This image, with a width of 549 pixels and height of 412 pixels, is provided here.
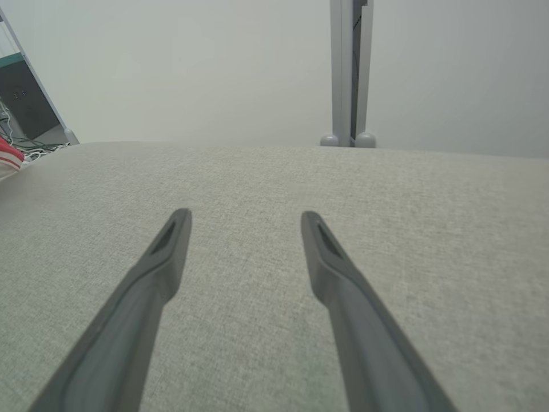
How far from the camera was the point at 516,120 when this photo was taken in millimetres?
474

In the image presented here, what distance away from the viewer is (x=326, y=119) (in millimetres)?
581

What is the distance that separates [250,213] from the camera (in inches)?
8.95

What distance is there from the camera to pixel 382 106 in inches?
21.32

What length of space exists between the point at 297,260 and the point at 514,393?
0.11 metres

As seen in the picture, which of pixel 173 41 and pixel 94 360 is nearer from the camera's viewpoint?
pixel 94 360

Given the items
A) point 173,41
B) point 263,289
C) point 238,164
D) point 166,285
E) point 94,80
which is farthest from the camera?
point 94,80

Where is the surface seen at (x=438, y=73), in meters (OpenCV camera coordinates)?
(0.272, -0.220, 0.478)

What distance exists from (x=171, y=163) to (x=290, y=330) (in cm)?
26.2

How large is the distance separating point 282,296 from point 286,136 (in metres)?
0.52

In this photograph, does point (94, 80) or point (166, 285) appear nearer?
point (166, 285)

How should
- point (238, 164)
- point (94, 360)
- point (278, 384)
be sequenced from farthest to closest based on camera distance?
point (238, 164)
point (278, 384)
point (94, 360)

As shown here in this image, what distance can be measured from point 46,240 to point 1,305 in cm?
6.8

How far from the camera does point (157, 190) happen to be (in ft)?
0.92

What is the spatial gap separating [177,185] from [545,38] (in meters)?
0.55

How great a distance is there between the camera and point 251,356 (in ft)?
0.45

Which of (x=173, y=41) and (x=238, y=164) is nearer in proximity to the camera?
(x=238, y=164)

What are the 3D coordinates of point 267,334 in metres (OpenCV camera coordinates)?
(-0.004, 0.066, 0.144)

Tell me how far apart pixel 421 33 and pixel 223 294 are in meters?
0.51

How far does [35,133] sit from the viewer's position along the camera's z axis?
1.64 meters

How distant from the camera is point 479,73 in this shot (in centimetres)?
45.7

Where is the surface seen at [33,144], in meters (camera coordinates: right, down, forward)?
(-1.513, -0.387, 1.591)

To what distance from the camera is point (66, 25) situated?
2.228 ft
